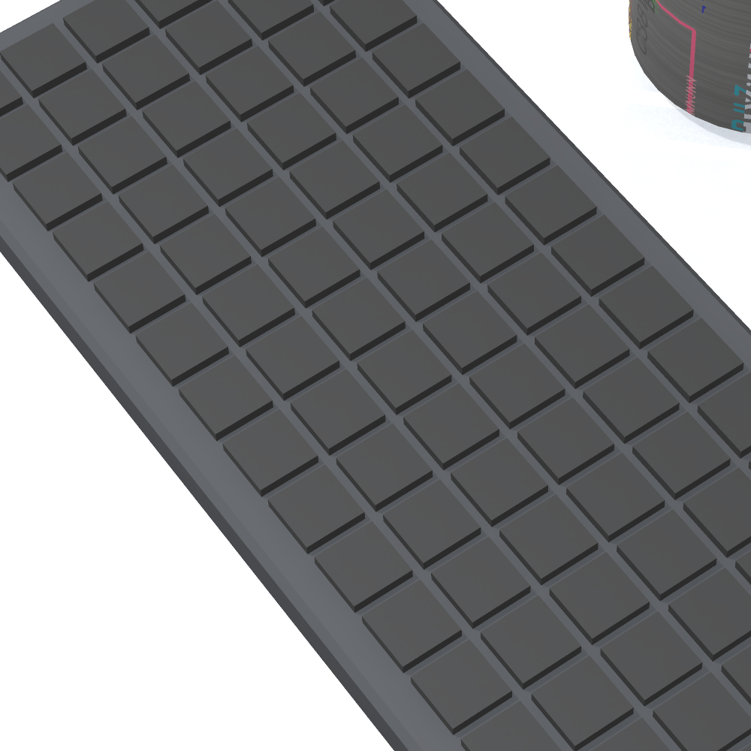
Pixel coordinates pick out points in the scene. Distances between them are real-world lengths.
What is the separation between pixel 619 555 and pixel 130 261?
14.4cm

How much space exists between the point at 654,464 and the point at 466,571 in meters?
0.051

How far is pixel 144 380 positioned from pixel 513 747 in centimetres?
13.2

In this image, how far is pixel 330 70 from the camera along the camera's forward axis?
78.6cm

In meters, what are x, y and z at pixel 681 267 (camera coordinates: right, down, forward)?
(0.074, -0.026, 0.747)

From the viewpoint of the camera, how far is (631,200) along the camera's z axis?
0.777 m

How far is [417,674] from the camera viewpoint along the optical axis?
68.5 centimetres

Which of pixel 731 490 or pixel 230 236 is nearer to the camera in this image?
pixel 731 490

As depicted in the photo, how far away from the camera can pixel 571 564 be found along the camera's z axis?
702mm

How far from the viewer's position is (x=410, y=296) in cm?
74.3

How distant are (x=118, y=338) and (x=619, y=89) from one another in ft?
0.491

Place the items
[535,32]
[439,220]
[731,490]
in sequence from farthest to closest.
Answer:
1. [535,32]
2. [439,220]
3. [731,490]

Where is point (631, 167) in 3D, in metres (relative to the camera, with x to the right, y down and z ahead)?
(0.064, -0.052, 0.783)

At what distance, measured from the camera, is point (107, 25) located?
31.26 inches

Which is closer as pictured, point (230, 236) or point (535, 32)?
point (230, 236)

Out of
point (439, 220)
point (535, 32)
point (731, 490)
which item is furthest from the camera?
point (535, 32)

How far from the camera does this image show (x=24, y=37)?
79.7cm

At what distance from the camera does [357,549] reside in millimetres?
704

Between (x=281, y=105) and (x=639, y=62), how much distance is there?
93 mm

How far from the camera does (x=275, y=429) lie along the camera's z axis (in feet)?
2.372

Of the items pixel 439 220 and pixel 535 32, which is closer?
pixel 439 220

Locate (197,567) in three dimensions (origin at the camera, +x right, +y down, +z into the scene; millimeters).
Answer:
(-42, 45, 723)

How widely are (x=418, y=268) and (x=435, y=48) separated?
0.225 feet
